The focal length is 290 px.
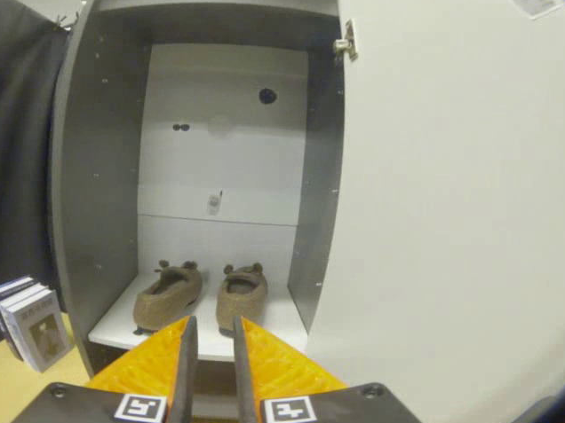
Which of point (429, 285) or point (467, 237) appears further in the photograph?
point (429, 285)

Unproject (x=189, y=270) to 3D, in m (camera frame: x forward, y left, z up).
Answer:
(0.511, 0.169, -0.128)

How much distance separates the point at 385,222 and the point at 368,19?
0.835ft

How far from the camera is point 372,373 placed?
22.1cm

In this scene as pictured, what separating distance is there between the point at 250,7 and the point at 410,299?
1.398 ft

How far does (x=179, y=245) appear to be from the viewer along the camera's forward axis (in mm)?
609

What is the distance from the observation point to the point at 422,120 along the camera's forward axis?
0.651ft

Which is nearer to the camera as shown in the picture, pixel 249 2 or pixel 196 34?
pixel 249 2

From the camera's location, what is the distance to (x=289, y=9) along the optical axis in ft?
0.994

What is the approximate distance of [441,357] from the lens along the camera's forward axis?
0.488 ft

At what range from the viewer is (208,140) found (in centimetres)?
58.7

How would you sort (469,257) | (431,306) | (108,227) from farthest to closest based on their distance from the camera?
(108,227) > (431,306) > (469,257)

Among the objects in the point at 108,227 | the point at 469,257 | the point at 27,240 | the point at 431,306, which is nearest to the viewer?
the point at 469,257

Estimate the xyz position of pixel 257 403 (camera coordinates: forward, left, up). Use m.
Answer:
(0.076, 0.005, -0.073)

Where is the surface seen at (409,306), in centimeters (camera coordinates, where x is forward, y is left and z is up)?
(20.2, -10.2, -8.3)

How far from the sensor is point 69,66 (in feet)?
0.791

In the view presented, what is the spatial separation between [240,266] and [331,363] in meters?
0.373

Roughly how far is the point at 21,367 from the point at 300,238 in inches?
31.62

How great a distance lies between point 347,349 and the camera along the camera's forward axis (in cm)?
28.0

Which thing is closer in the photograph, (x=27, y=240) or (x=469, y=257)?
(x=469, y=257)

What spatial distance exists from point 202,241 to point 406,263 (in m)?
0.485

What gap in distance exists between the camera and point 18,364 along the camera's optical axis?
1.316ft

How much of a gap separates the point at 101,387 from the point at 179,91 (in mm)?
633
